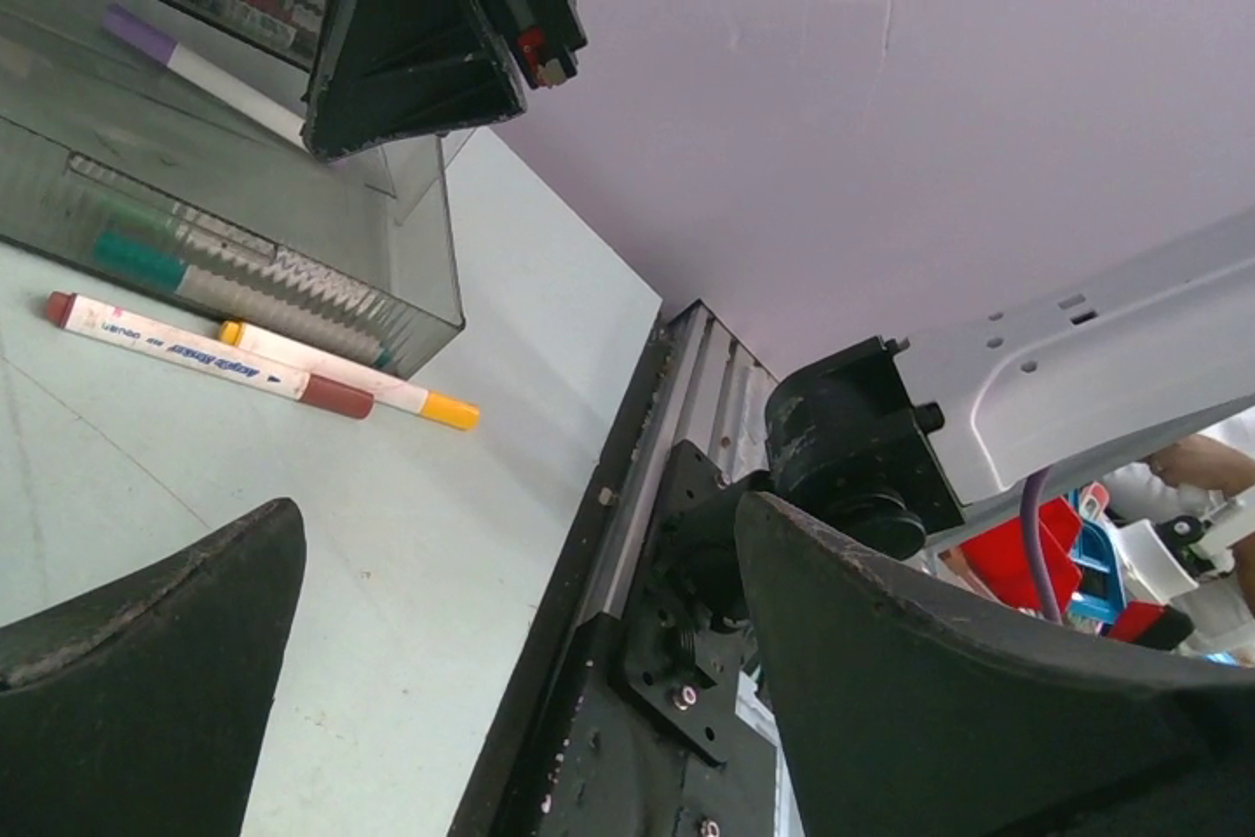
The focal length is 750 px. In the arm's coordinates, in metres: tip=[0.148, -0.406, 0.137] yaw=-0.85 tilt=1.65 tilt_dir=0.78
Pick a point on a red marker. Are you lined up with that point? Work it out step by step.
Red marker: at (82, 314)
Where the gripper would land if it went straight down: (243, 731)
Offset right in the image ≈ -0.095 m
Offset up in the image ≈ 0.114 m
Image right, in the arm's axes = (cos(yaw), sin(yaw)) = (cos(-0.85), sin(-0.85)) = (0.660, -0.751)
Image up, in the arm's axes = (-sin(yaw), cos(yaw)) = (0.751, 0.660)
Move = offset right × image right + offset up × image up = -0.095 × (0.660, -0.751) + 0.114 × (0.751, 0.660) = (0.023, 0.147) m
New position = tip + move = (0.148, -0.406) + (0.023, 0.147) = (0.171, -0.259) m
Length of the move = √(0.023² + 0.147²) = 0.149 m
Lined up (within 0.02 m)? 0.149 ≥ 0.02, so no
